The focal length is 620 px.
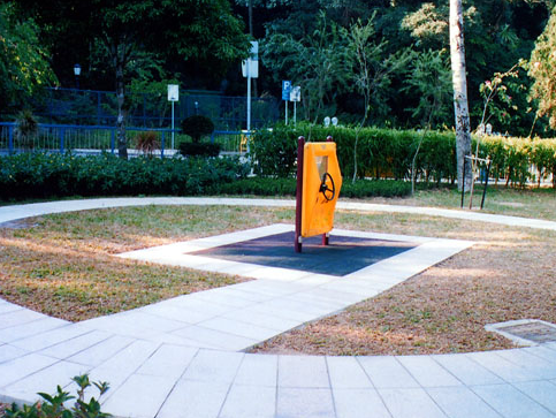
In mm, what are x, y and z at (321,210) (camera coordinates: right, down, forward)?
(550, 14, 7789)

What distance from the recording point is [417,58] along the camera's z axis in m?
31.6

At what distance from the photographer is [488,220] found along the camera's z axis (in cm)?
1108

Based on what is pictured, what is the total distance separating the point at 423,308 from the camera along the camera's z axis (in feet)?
17.9

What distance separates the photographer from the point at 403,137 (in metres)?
16.4

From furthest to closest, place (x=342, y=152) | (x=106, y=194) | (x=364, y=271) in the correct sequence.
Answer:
1. (x=342, y=152)
2. (x=106, y=194)
3. (x=364, y=271)

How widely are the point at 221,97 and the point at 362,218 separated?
76.6ft

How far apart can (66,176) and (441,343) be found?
9.60 m

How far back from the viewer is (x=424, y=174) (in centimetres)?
1717

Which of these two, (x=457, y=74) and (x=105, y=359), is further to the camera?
(x=457, y=74)

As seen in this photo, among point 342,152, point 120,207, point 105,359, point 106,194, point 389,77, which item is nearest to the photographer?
point 105,359

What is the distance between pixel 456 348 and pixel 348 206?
797 cm

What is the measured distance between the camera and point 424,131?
16.0 m

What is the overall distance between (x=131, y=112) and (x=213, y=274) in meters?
26.6

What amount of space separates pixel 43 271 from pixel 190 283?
153 cm

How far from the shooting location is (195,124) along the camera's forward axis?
1573 cm

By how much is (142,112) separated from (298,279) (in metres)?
27.1

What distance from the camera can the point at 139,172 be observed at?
43.4 feet

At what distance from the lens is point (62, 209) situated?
10.6 metres

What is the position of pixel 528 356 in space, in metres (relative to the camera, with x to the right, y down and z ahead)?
(1.74, 1.02, 4.25)

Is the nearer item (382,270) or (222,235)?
(382,270)

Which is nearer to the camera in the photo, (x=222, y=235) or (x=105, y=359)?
(x=105, y=359)

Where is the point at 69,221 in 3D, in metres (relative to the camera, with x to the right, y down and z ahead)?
(-3.09, 0.19, 9.40)
